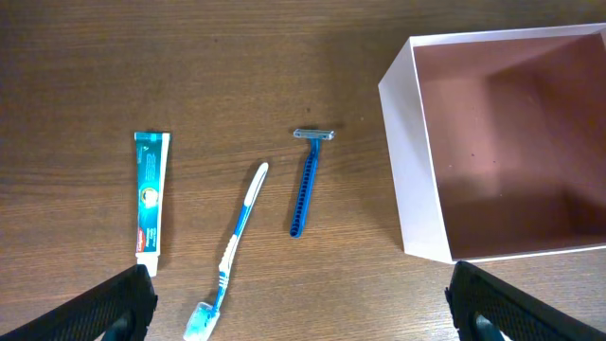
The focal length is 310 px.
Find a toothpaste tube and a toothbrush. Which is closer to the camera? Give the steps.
Toothpaste tube: at (152, 141), depth ≈ 31.9 cm
Toothbrush: at (204, 315), depth ≈ 29.0 cm
Comparison: 29.0 < 31.9
Answer: toothbrush
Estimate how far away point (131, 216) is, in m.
0.313
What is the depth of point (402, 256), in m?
0.320
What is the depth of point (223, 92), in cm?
34.2
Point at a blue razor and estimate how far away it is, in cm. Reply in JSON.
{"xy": [316, 135], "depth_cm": 32.6}
